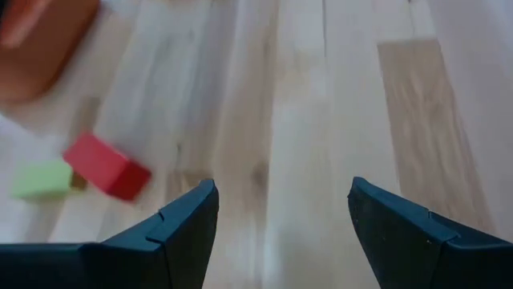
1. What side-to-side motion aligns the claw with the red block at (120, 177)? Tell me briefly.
About 111 millimeters left.
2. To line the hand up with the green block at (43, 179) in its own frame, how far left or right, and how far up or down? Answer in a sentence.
Move the gripper 196 millimeters left and 46 millimeters down.
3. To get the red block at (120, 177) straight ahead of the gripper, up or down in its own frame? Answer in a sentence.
In the gripper's own frame, pointing straight at the red block at (120, 177) requires the gripper to move down.
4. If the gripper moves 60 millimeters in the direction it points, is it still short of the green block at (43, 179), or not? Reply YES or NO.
YES
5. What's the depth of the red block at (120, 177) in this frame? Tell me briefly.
189 millimeters.
